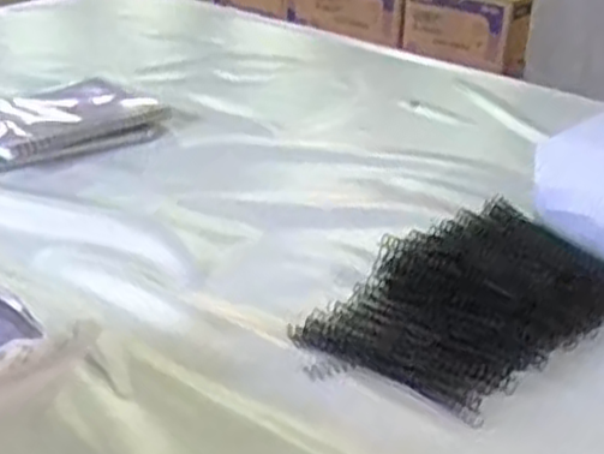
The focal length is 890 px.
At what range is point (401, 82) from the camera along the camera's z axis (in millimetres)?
1134

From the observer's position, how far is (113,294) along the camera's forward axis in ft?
2.343

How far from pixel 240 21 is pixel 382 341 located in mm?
803

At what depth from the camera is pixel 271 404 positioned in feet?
1.925

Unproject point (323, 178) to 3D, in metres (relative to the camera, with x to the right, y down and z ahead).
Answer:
(0.023, -0.050, 0.929)

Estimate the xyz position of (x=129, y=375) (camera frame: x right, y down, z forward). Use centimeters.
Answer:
(-12.0, 10.3, 61.9)

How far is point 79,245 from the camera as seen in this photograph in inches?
30.46

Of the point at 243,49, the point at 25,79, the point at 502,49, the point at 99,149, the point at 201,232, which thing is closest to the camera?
the point at 201,232

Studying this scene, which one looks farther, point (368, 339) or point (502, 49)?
point (502, 49)

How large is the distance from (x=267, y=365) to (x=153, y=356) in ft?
0.270

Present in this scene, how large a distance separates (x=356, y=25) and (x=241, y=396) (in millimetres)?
1620

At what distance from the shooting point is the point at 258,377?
0.614 meters

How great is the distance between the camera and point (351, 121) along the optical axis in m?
1.092

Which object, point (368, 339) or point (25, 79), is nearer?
point (368, 339)

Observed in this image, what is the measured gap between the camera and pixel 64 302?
72.3 cm

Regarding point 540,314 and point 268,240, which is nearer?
point 540,314

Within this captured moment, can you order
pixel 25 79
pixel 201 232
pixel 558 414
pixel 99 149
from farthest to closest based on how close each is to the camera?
pixel 25 79, pixel 99 149, pixel 201 232, pixel 558 414

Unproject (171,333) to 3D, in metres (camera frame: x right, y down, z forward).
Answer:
(-0.097, 0.079, 0.662)

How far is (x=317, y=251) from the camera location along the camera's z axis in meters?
0.784

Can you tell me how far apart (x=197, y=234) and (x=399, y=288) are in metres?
0.196

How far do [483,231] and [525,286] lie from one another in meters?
0.081

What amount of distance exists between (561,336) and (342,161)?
0.350 meters

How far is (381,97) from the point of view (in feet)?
3.636
